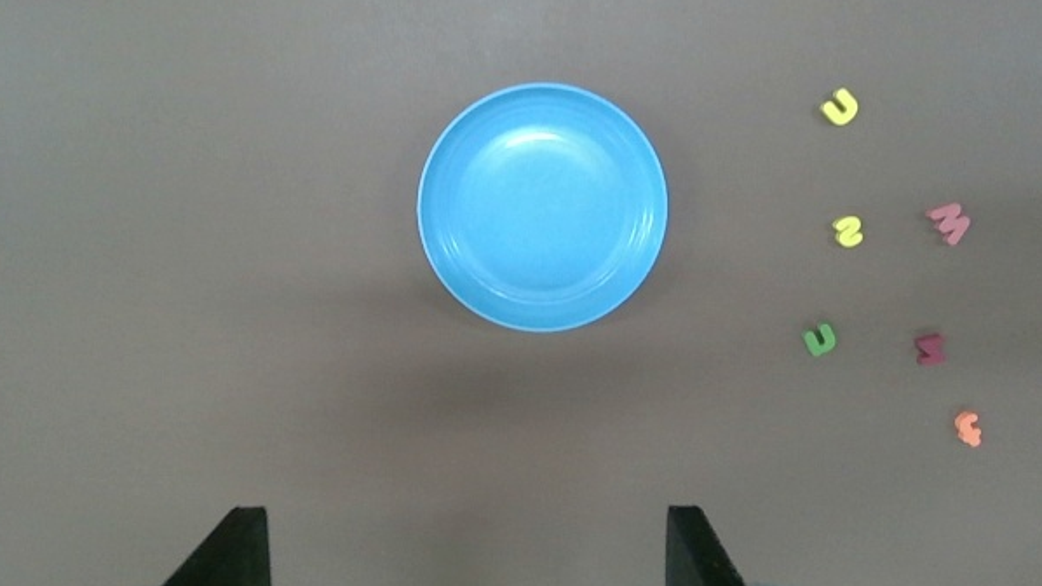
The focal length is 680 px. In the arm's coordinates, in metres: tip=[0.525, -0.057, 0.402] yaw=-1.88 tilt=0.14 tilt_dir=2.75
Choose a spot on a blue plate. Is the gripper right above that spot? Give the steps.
Blue plate: at (544, 183)
Where the gripper would land: (505, 229)
Error right in the image ≈ 0.032 m
Error up in the image ≈ 0.037 m
Image right, in the arm's axes = (cos(yaw), sin(yaw)) = (cos(-1.88), sin(-1.88)) = (-0.304, -0.953)
Image up, in the arm's axes = (-sin(yaw), cos(yaw)) = (0.953, -0.304)
Move = error right * image right + error up * image up = 0.032 * (-0.304, -0.953) + 0.037 * (0.953, -0.304) = (0.026, -0.042) m
New position = tip + move = (0.525, -0.057) + (0.026, -0.042) = (0.551, -0.099) m
Length of the move = sqrt(0.026^2 + (-0.042)^2) = 0.049 m
Lined up (within 0.02 m)? 0.049 >= 0.02, so no
